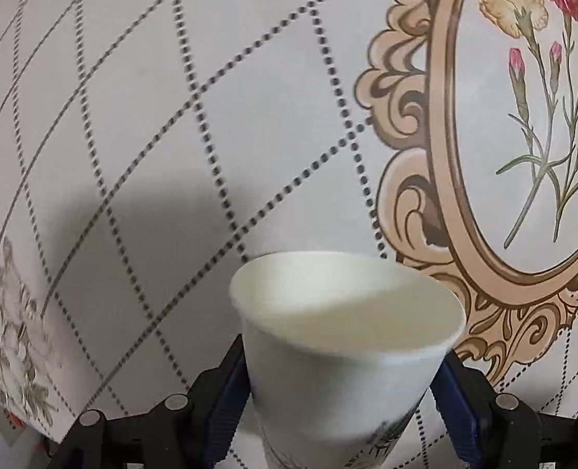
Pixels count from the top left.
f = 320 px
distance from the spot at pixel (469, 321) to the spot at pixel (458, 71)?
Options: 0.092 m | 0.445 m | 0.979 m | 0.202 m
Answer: 0.092 m
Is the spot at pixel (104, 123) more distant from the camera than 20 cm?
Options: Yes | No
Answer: No
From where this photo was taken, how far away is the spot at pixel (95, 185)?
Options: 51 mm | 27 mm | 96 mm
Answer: 96 mm
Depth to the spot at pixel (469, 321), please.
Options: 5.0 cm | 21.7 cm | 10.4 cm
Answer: 10.4 cm
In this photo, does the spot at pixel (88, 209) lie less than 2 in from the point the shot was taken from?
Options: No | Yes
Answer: No
